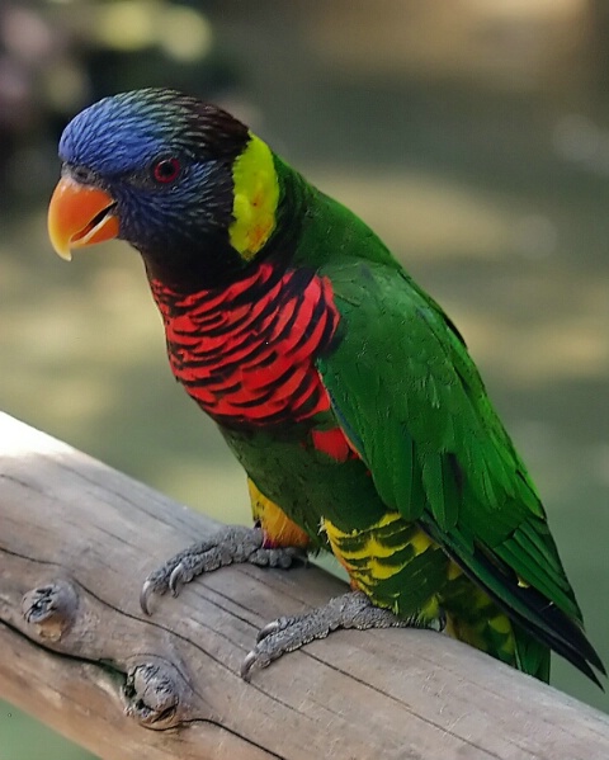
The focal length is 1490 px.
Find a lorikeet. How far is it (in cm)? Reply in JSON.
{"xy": [319, 388], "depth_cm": 38.5}
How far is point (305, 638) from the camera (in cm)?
39.7
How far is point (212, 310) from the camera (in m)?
0.383
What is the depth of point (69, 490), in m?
0.440
